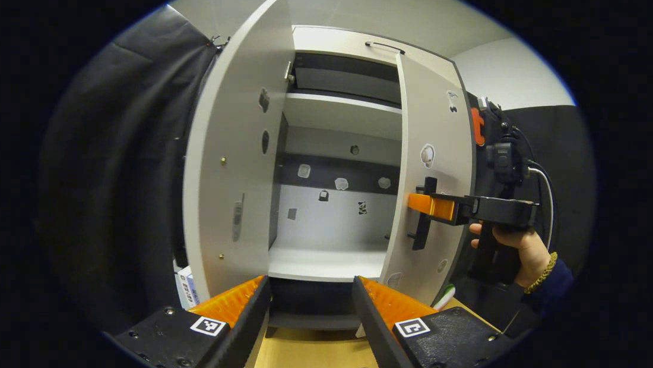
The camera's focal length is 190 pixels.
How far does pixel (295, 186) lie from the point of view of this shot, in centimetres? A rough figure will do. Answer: Roughly 63 cm
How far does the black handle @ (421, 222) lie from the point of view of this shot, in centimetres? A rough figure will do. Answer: Roughly 27 cm
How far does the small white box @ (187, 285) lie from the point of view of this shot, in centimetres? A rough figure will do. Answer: Roughly 32 cm
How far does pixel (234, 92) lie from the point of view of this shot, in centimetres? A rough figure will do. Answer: Roughly 14 cm
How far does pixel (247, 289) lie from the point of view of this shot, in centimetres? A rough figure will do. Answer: Roughly 11 cm
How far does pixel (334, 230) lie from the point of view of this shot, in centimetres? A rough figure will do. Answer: Roughly 64 cm
